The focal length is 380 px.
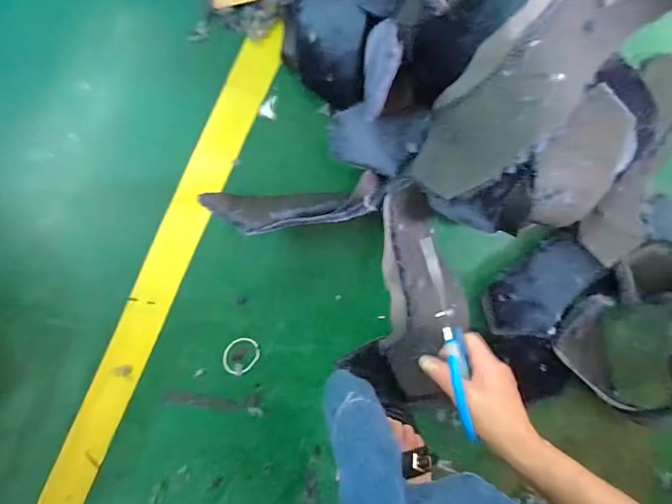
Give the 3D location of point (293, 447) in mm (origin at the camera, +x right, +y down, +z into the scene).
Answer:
(-55, 251, 514)

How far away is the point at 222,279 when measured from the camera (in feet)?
1.581

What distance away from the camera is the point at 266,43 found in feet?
1.498

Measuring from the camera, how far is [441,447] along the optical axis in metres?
0.575

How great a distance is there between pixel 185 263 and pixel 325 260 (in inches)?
6.92

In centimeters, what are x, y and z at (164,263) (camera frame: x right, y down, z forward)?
(-21.0, 1.3, 47.1)

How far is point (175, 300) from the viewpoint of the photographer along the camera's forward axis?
480 millimetres

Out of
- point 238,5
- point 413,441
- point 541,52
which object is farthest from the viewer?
point 413,441

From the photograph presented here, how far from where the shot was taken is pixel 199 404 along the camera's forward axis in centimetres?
49.4

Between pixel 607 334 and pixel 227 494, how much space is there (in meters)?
0.578

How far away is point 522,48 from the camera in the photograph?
0.347 metres

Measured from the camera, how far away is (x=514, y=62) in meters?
0.351

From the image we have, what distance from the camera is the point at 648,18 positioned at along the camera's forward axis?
35.0 cm

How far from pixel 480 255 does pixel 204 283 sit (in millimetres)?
361

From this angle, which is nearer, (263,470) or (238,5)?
(238,5)

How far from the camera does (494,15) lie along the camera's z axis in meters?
0.349

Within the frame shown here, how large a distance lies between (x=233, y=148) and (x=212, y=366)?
0.897ft

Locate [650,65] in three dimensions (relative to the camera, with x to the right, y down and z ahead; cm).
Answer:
(44.2, -26.3, 52.4)

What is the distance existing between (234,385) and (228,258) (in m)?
0.162

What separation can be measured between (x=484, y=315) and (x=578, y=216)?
0.179m

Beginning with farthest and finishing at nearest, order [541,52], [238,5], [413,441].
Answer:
[413,441] → [238,5] → [541,52]

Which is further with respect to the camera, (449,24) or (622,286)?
(622,286)

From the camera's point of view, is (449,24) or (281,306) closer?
(449,24)
